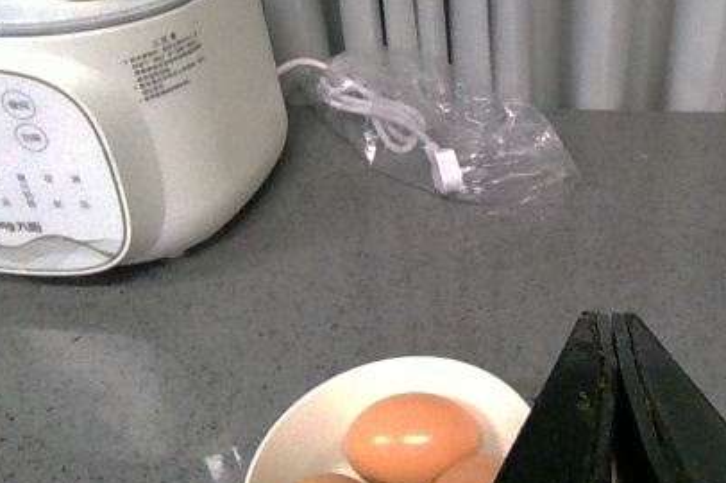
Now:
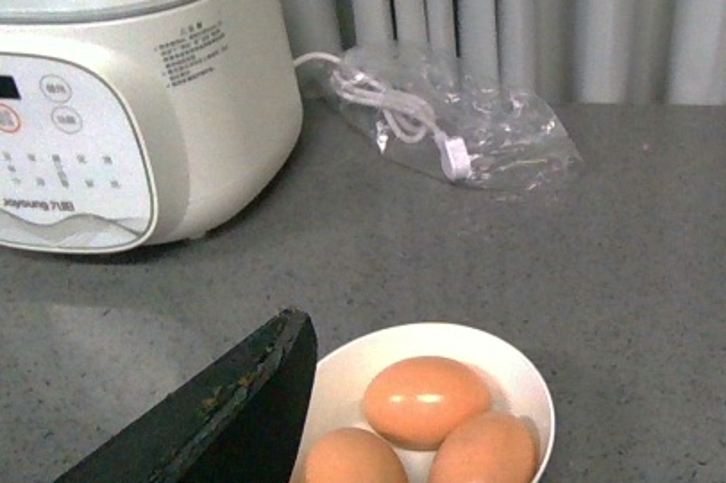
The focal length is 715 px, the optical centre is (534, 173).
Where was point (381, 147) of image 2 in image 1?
[370, 158]
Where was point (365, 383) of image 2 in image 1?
[347, 423]
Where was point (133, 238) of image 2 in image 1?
[105, 260]
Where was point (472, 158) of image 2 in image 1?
[464, 171]
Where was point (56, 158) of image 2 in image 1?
[21, 177]
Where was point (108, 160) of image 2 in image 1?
[76, 179]
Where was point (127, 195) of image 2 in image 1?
[98, 216]
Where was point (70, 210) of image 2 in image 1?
[38, 231]
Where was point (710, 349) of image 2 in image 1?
[713, 378]
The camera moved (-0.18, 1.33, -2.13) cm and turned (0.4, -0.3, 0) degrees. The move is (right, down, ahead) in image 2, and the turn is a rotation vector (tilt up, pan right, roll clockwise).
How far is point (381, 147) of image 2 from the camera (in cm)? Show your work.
In image 1: (370, 158)
Lens distortion: small
With the camera's turn undone = (370, 158) rotated by (-0.4, 0.3, 0) degrees = (374, 163)
Shift in y = 163 - 147 = 16 px
Pixels from centre = 163 - 173 = -10 px
Depth = (focal length · move down - pixels from centre · move ahead) / shift = (715 · 1.33 - (-10) · (-2.13)) / 16 = (950.95 - 21.3) / 16 = 929.65 / 16 = 58.1 cm
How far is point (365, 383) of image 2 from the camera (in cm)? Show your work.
In image 1: (347, 423)
Lens distortion: small
With the camera's turn undone = (347, 423) rotated by (-0.4, 0.3, 0) degrees = (351, 428)
Shift in y = 428 - 383 = 45 px
Pixels from centre = 428 - 173 = 255 px
Depth = (focal length · move down - pixels from centre · move ahead) / shift = (715 · 1.33 - 255 · (-2.13)) / 45 = (950.95 - (-543.15)) / 45 = 1494.1 / 45 = 33.2 cm
